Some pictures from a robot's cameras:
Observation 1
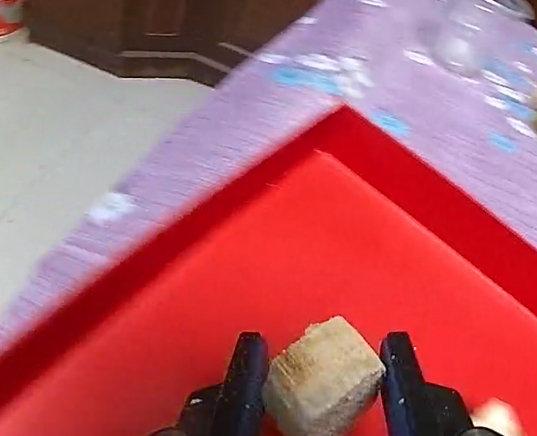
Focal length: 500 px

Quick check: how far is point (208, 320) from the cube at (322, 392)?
About 3.5 inches apart.
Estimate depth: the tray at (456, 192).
Maybe 9.0 inches.
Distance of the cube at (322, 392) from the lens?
Approximately 4.0 inches.
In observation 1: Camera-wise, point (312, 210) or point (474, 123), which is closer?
Point (312, 210) sits closer.
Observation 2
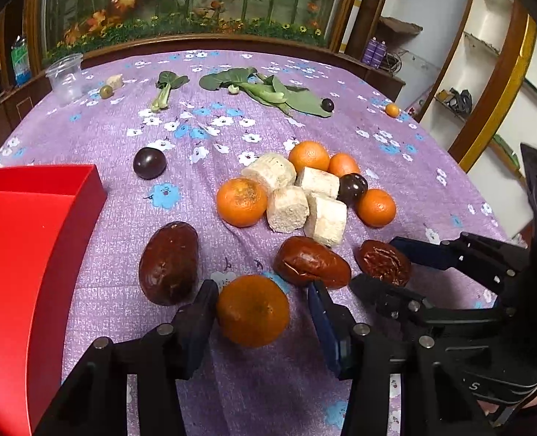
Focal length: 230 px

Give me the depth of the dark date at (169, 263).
Depth: 4.1 inches.
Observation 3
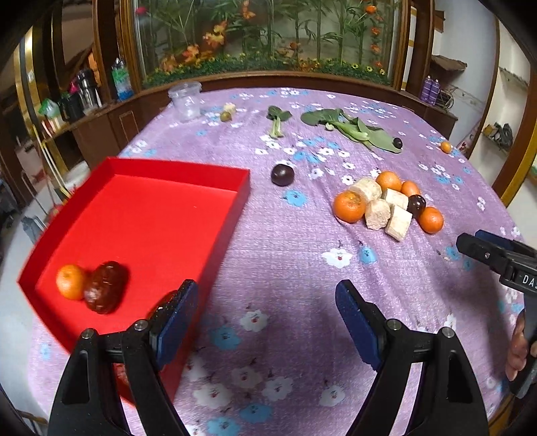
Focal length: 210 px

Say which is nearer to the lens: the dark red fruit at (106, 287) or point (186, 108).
Closer: the dark red fruit at (106, 287)
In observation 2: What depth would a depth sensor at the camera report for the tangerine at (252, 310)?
The depth is 3.8 inches.
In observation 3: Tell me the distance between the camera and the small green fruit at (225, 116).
Roughly 15.0 inches from the viewpoint.
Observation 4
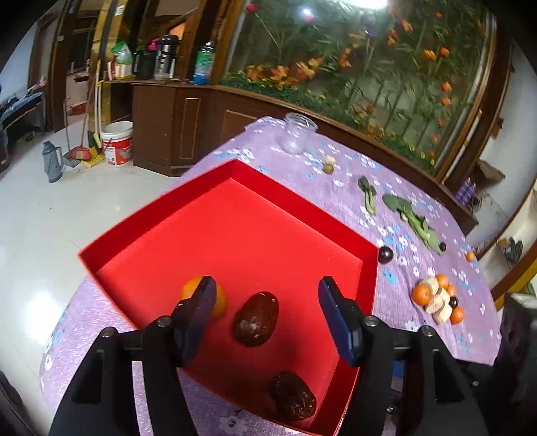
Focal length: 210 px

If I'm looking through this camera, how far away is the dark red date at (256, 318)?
Looks like 5.6 inches.
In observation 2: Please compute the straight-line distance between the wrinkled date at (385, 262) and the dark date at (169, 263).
Roughly 5.3 inches in a straight line.
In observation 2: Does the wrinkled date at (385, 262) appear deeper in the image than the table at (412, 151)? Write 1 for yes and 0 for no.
0
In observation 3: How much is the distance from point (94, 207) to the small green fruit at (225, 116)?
About 12.0 inches, straight-line.
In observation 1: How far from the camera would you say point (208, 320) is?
It's roughly 7.2 inches from the lens.
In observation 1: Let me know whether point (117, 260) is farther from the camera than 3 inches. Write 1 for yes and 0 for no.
1
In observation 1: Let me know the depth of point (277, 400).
4.2 inches.
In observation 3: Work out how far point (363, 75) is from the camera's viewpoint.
It's 40.1 inches away.
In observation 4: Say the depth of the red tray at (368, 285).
It's about 8.3 inches away.
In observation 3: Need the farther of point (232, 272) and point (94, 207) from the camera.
Point (94, 207) is the more distant one.
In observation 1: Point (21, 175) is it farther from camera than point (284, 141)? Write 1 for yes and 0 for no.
1
